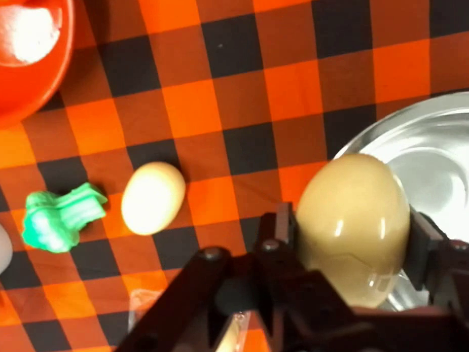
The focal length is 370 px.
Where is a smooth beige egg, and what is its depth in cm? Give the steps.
Pixel: (353, 206)
Endpoints: (298, 223), (407, 235)
Size in the image = √((407 − 298)² + (235 − 223)²) = 110 px
Real size ≈ 4.2 cm
Depth = focal length × real size / size in the image = 370 × 4.2 / 110 = 14.1 cm
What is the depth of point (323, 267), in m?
0.137
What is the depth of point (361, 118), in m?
0.286
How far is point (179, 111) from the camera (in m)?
0.291
